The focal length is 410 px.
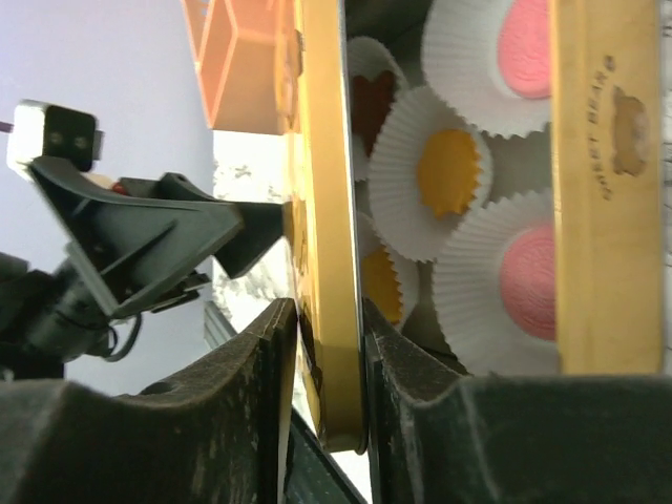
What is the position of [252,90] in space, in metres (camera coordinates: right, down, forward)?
(-0.059, -0.112, 0.280)

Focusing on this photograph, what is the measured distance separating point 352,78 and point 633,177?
7.07 inches

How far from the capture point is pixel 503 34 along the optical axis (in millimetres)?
170

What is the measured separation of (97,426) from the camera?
0.04m

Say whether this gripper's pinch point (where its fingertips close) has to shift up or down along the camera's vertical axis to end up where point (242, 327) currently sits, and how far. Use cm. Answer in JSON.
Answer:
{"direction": "down", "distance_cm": 7.9}

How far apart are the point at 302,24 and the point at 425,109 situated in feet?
0.36

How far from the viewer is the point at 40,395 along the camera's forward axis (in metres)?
0.03

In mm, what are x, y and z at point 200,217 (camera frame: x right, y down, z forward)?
(-74, -20, 218)

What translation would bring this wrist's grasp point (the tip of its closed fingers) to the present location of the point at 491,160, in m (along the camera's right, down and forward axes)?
(0.070, -0.059, 0.024)

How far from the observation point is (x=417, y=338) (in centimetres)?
24.1

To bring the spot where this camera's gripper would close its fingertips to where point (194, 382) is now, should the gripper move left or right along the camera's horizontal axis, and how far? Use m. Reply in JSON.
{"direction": "left", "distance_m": 0.021}

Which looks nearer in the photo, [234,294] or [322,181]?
[322,181]

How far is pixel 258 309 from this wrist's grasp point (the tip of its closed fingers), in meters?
0.36

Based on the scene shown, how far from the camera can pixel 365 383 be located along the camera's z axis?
8.5cm

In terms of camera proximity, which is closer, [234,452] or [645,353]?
[234,452]

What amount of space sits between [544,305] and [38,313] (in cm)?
31.3

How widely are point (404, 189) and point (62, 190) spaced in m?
0.19

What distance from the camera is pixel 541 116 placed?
15.0 cm

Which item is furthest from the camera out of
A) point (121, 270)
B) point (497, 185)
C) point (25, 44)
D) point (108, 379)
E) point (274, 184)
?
point (108, 379)

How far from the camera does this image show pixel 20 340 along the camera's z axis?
0.29 metres

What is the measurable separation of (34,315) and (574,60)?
0.34m

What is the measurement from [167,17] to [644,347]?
711 mm

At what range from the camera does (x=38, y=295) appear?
281 mm

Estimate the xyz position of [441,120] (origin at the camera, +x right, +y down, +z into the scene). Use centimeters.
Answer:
(4.8, -6.3, 19.3)

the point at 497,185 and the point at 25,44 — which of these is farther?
the point at 25,44

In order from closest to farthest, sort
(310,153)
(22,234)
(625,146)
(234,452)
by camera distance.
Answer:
(234,452), (310,153), (625,146), (22,234)

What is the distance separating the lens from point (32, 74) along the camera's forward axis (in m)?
0.55
